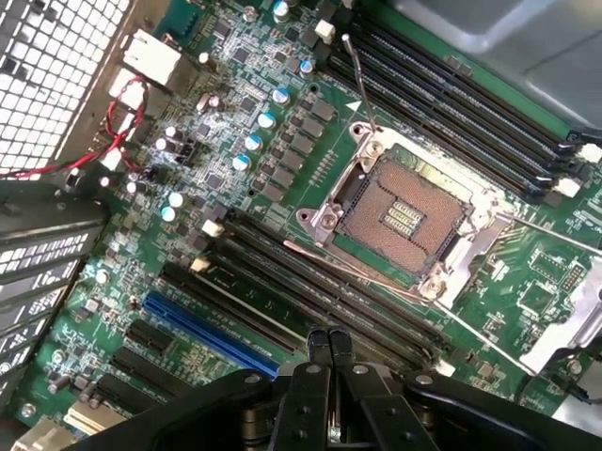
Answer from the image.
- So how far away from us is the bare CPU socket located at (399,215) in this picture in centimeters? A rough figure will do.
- 21 cm
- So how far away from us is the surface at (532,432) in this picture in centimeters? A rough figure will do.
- 8 cm
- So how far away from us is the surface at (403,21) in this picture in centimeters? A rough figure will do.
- 19 cm
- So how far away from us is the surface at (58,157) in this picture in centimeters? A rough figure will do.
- 17 cm
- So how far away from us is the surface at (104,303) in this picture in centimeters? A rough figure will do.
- 22 cm
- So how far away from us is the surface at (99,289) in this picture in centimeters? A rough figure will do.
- 22 cm
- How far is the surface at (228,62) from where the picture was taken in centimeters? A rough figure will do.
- 20 cm
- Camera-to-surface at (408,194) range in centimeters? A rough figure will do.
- 20 cm
